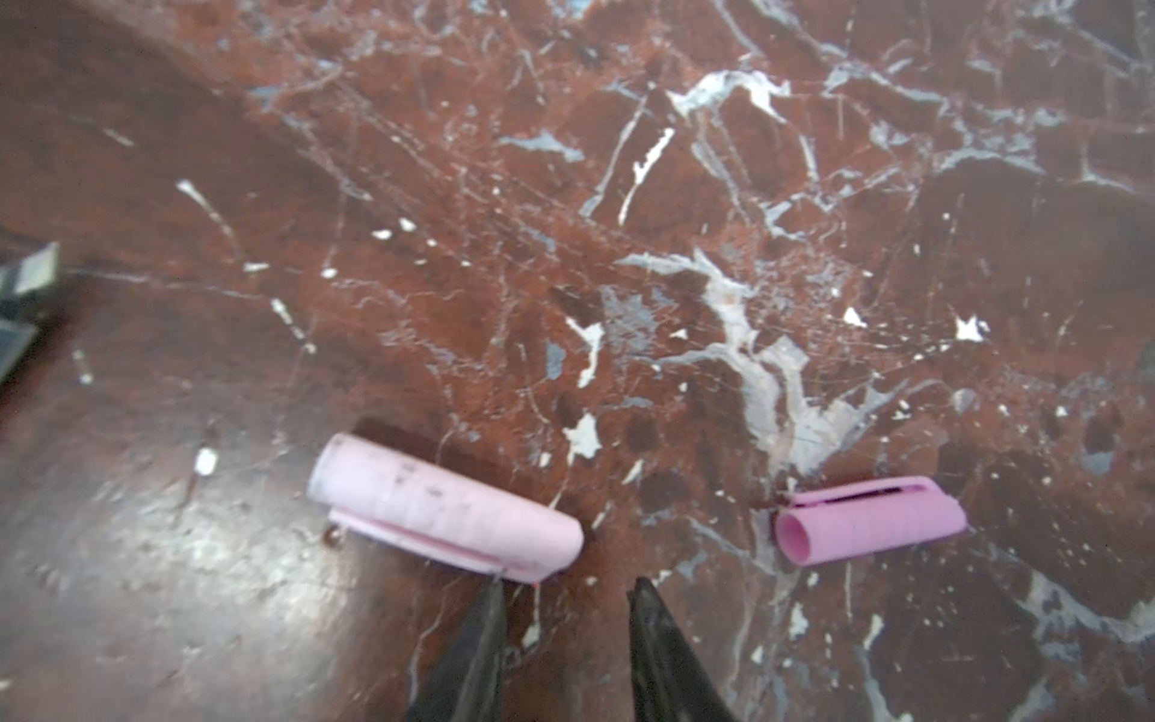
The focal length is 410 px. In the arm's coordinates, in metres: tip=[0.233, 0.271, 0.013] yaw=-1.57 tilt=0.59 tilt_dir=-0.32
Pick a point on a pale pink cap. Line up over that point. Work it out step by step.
Pale pink cap: pixel (444, 509)
Where the gripper would land: (551, 582)
Gap right in the image ≈ -0.025 m
Gap up in the image ≈ 0.022 m
Image right, in the arm's axes = (cos(yaw), sin(yaw)) = (cos(-1.57), sin(-1.57)) = (0.001, -1.000)
Image up, in the arm's axes = (-sin(yaw), cos(yaw)) = (1.000, 0.001)
Move = gap right × image right + gap up × image up = -0.025 × (0.001, -1.000) + 0.022 × (1.000, 0.001) = (0.022, 0.025) m
Goal = tip + move = (0.233, 0.271) + (0.022, 0.025) = (0.255, 0.296) m
Distance to move = √(0.022² + 0.025²) = 0.033 m
Lined up already (within 0.02 m)? 0.033 ≥ 0.02, so no
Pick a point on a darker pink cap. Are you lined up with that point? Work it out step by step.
Darker pink cap: pixel (868, 522)
Where the gripper would land: (551, 582)
Gap right in the image ≈ 0.089 m
Gap up in the image ≈ 0.011 m
Image right, in the arm's axes = (cos(yaw), sin(yaw)) = (cos(-1.57), sin(-1.57)) = (0.001, -1.000)
Image up, in the arm's axes = (-sin(yaw), cos(yaw)) = (1.000, 0.001)
Move = gap right × image right + gap up × image up = 0.089 × (0.001, -1.000) + 0.011 × (1.000, 0.001) = (0.011, -0.089) m
Goal = tip + move = (0.233, 0.271) + (0.011, -0.089) = (0.244, 0.182) m
Distance to move = √(0.011² + (-0.089)²) = 0.090 m
Lined up (within 0.02 m)? 0.090 ≥ 0.02, so no
